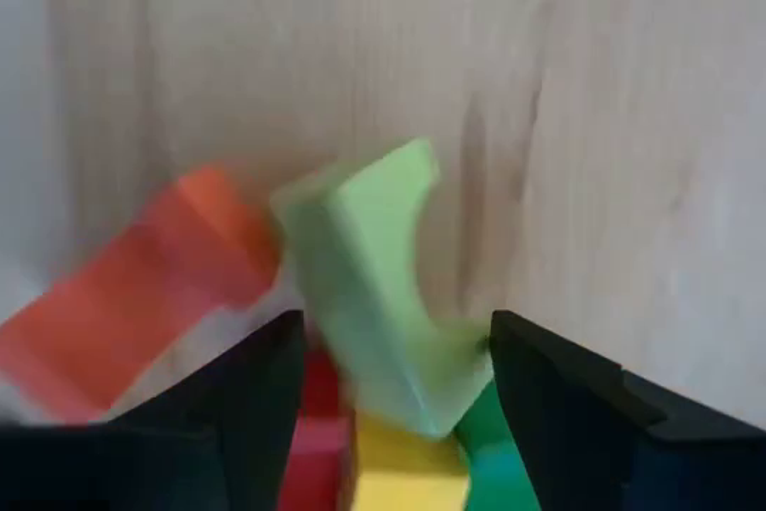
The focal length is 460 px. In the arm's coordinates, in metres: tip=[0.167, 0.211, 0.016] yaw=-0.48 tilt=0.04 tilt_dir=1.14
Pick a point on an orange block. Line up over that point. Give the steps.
Orange block: pixel (119, 320)
Going straight down, the gripper lands at: (404, 332)
Gap right in the image ≈ -0.065 m
Gap up in the image ≈ 0.006 m
Image right, in the arm's axes = (cos(yaw), sin(yaw)) = (cos(-0.48), sin(-0.48)) = (0.887, -0.462)
Image up, in the arm's axes = (-sin(yaw), cos(yaw)) = (0.462, 0.887)
Move = gap right × image right + gap up × image up = -0.065 × (0.887, -0.462) + 0.006 × (0.462, 0.887) = (-0.055, 0.035) m
New position = tip + move = (0.167, 0.211) + (-0.055, 0.035) = (0.112, 0.246) m
Length of the move = √((-0.055)² + 0.035²) = 0.065 m
Lined up before moving (within 0.02 m)? 0.065 ≥ 0.02, so no
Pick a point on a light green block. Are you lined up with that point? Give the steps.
Light green block: pixel (372, 301)
Going straight down, the gripper lands at: (404, 332)
Gap right in the image ≈ -0.008 m
Gap up in the image ≈ 0.015 m
Image right, in the arm's axes = (cos(yaw), sin(yaw)) = (cos(-0.48), sin(-0.48)) = (0.887, -0.462)
Image up, in the arm's axes = (-sin(yaw), cos(yaw)) = (0.462, 0.887)
Move = gap right × image right + gap up × image up = -0.008 × (0.887, -0.462) + 0.015 × (0.462, 0.887) = (0.000, 0.017) m
New position = tip + move = (0.167, 0.211) + (0.000, 0.017) = (0.167, 0.228) m
Length of the move = √(0.000² + 0.017²) = 0.017 m
Lined up (within 0.02 m)? 0.017 < 0.02, so yes
